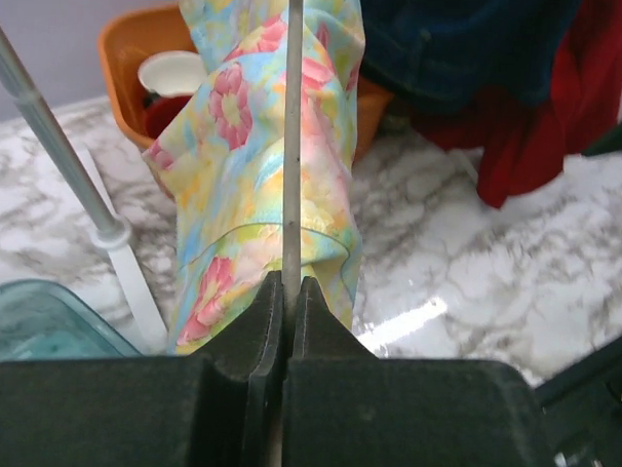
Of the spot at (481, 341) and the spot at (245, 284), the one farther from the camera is the spot at (481, 341).
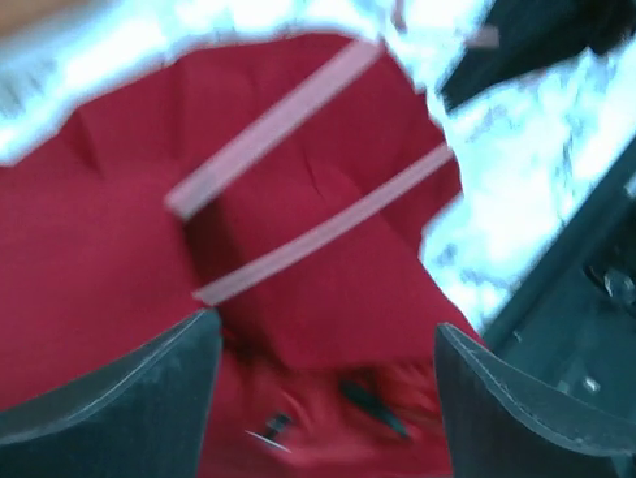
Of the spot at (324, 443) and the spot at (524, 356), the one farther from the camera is the spot at (524, 356).
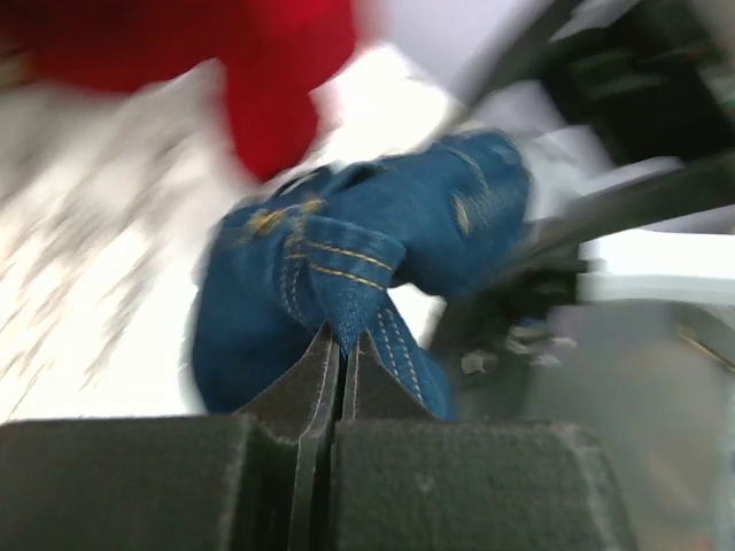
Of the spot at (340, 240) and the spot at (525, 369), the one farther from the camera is the spot at (525, 369).
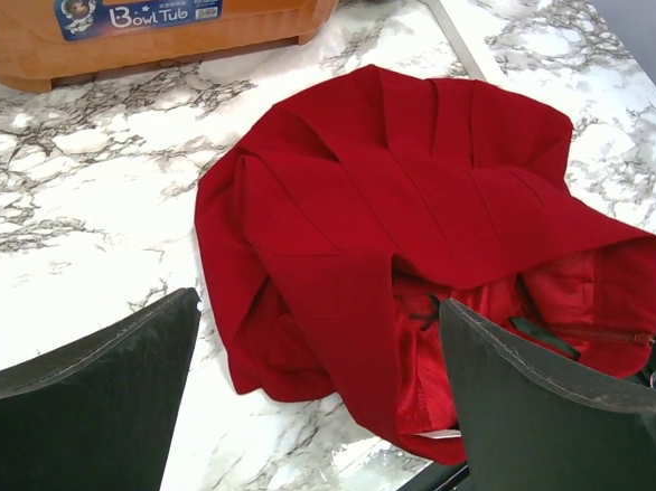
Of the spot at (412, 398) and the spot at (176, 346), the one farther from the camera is the spot at (412, 398).
